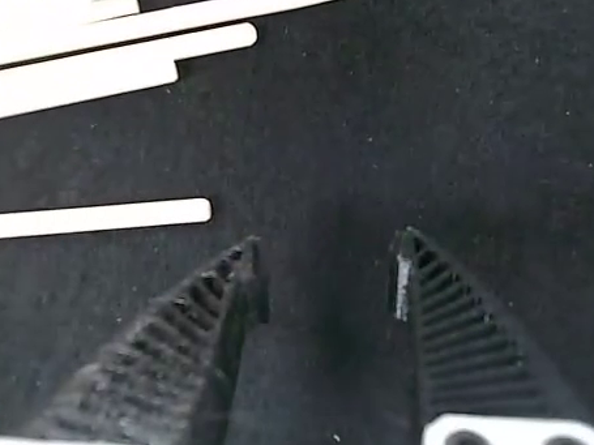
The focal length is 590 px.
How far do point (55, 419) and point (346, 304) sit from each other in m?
0.075

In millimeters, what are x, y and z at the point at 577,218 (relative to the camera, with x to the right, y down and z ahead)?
(70, -1, 146)

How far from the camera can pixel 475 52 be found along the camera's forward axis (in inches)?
5.85

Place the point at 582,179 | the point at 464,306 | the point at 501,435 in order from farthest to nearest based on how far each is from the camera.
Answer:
the point at 582,179 > the point at 464,306 > the point at 501,435

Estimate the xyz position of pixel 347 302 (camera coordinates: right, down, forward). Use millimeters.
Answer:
(12, 19, 145)

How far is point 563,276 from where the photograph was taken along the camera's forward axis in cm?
14.5

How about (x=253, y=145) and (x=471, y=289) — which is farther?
(x=253, y=145)

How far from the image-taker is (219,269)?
122 mm

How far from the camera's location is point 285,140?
0.148m

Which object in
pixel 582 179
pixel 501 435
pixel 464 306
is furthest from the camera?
pixel 582 179

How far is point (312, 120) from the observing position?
0.148 metres

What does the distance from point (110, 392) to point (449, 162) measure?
9.5 centimetres

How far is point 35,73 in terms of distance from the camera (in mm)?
149

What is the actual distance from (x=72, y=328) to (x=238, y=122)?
6.3cm

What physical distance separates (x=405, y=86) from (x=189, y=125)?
0.055 metres

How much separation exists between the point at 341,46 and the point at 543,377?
0.094 m

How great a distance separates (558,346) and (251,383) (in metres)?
0.074

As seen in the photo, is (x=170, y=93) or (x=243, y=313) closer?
(x=243, y=313)

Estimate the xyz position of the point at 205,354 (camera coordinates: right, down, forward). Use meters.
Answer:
(-0.015, 0.021, 0.099)

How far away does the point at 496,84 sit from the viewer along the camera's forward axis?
148mm

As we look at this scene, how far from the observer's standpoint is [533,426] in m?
0.080

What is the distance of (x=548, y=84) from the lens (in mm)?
148

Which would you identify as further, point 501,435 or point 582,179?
point 582,179
